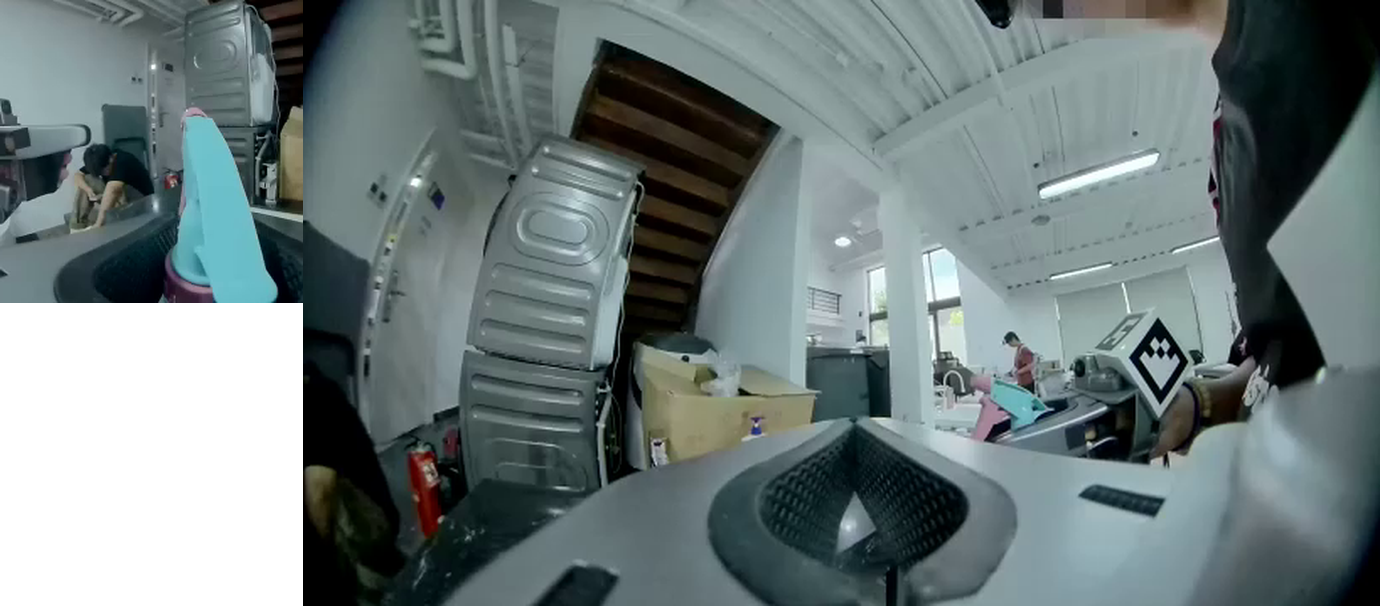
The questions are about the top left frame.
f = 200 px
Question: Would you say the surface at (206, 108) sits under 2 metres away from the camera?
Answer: Yes

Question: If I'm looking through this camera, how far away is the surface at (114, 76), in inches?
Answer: 101.4 inches

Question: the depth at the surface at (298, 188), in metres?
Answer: 0.682 metres

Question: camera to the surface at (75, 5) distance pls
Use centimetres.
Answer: 201.3 centimetres

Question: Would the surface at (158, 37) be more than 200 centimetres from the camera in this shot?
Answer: Yes

